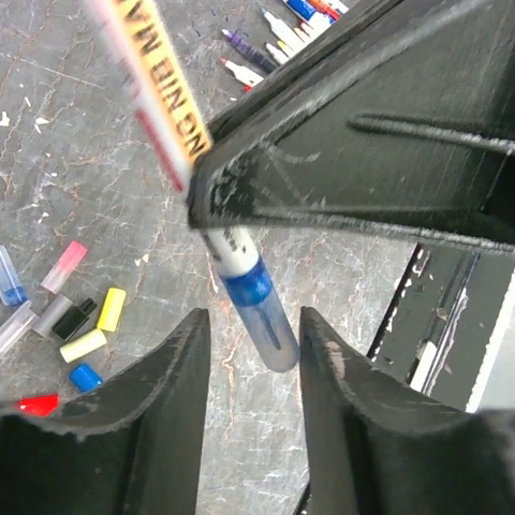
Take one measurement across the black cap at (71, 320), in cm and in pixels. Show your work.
Real span: about 3.3 cm
Endpoints: (57, 335), (92, 300)
Apparent span = sqrt((92 - 57)^2 + (335 - 300)^2) = 49 px
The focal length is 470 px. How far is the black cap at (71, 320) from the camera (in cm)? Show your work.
Depth = focal length * real span / apparent span = 470 * 3.3 / 49 = 31.7 cm
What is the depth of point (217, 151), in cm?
9.1
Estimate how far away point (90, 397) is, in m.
0.08
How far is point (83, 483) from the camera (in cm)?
4.8
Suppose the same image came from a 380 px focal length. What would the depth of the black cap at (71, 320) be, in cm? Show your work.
Depth = focal length * real span / apparent span = 380 * 3.3 / 49 = 25.6 cm
